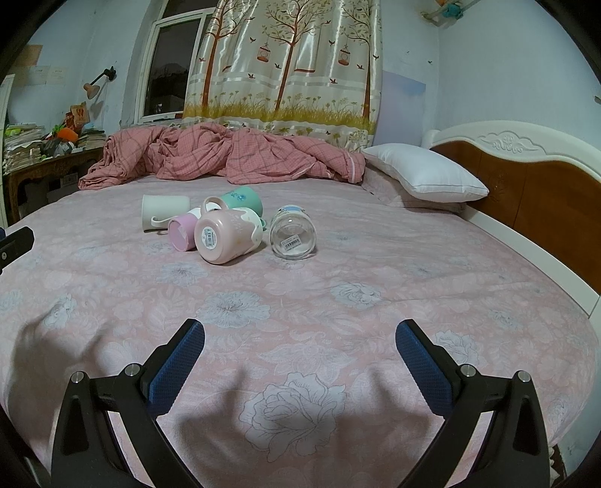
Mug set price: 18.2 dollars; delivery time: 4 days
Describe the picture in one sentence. Several cups and a clear jar lie on a floral-sheeted bed with a rumpled pink quilt and a white pillow, with dark gripper jaws in the foreground.
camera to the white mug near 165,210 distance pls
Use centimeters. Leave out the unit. 42.4
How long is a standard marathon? About 42.2 kilometres
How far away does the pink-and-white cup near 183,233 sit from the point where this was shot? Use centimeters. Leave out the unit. 35.7
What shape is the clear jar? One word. Cylindrical
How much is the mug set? 18.2 dollars
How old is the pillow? I can't tell the pillow's age from a photo.
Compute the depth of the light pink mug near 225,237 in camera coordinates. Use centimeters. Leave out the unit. 32.7
